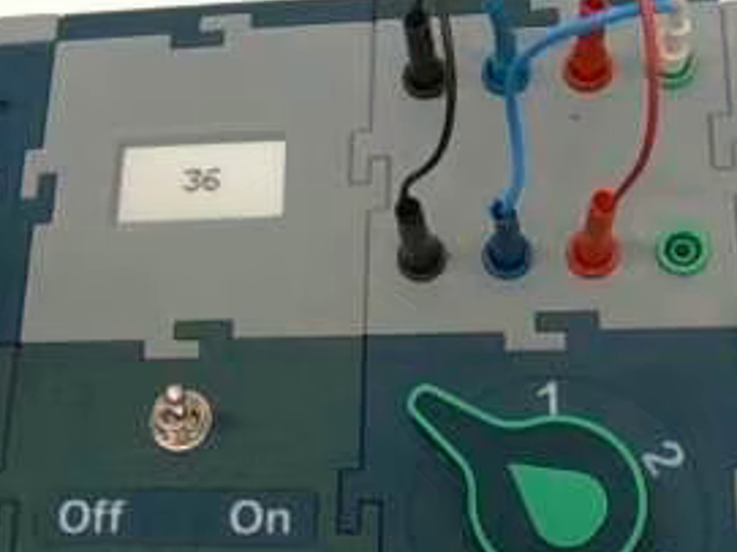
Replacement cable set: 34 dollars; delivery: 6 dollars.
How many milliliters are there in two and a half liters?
There are 2,500 milliliters in two and a half liters.

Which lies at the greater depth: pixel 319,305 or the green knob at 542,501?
pixel 319,305

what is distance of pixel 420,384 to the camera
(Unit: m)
0.307

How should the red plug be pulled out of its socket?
Grip the plug body, not the wire.

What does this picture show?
It shows a close-up of a control panel with a small display, a metal toggle switch, a rotary knob and colored plugs with wires.

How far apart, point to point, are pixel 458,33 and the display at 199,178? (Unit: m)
0.086

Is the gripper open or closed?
No gripper is visible in the photo, so I can't tell.

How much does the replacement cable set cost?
34 dollars

